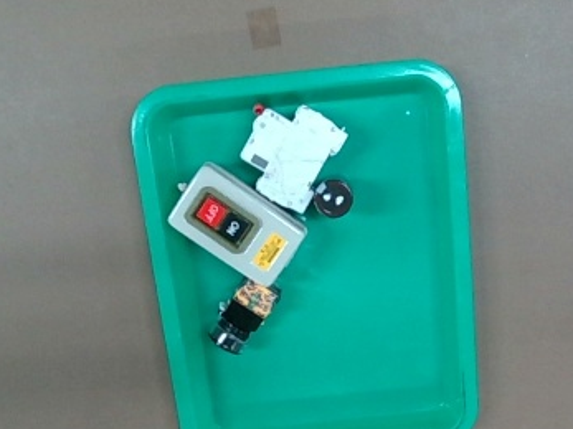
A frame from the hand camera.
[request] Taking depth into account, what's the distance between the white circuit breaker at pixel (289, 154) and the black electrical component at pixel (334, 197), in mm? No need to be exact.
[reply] It's about 50 millimeters.
